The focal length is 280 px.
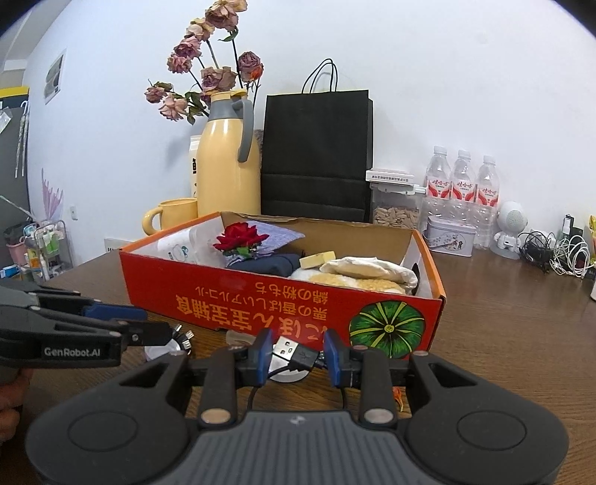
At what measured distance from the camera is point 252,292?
22.3 cm

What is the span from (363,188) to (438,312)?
1.388 feet

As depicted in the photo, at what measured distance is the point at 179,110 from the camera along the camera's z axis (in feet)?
1.778

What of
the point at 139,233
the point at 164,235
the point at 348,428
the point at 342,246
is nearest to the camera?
the point at 348,428

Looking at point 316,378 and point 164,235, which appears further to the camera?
point 164,235

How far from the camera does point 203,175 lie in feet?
1.711

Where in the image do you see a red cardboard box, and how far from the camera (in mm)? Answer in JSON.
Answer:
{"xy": [283, 299], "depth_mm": 217}

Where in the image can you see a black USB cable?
(294, 349)

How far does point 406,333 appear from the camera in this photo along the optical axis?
0.646 ft

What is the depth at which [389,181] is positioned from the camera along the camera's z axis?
1.627 ft

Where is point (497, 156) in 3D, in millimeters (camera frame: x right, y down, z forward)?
(488, -277, 508)

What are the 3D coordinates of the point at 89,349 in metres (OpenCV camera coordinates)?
(-0.110, 0.042, 0.110)

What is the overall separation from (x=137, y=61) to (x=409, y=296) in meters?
1.268

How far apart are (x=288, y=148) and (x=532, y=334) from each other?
58.9 cm

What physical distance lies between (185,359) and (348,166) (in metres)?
0.550

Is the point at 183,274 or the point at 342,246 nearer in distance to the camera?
the point at 183,274

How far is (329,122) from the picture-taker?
0.538m

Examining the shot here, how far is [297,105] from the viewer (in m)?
0.555

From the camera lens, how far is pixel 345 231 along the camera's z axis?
0.412 meters
